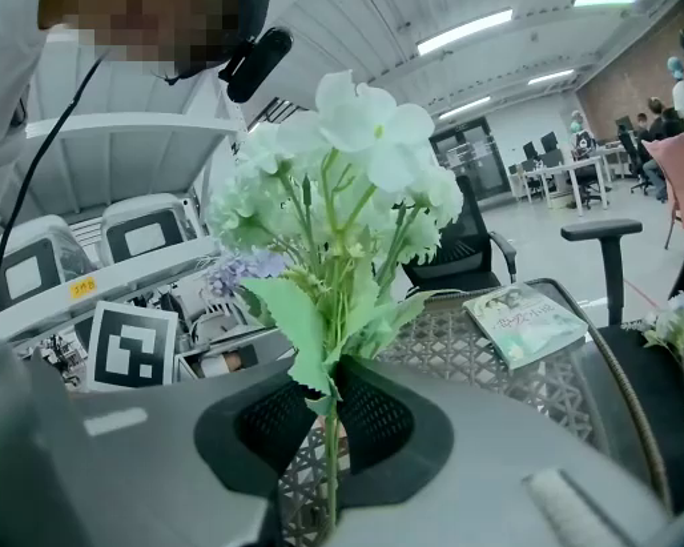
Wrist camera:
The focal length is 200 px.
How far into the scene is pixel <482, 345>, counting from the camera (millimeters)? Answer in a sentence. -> Seen from the camera, pixel <482, 345> lies at a depth of 375 millimeters.
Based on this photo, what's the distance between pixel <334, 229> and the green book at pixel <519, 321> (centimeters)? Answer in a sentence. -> The vector from pixel <334, 229> to the green book at pixel <519, 321> has a length of 47.6 centimeters.
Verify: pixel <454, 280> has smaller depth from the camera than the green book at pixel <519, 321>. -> No
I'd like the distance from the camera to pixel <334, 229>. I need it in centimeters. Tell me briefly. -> The distance between the lens and pixel <334, 229> is 10.9 centimeters.
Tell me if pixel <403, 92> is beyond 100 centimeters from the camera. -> Yes
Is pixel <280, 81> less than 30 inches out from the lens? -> No
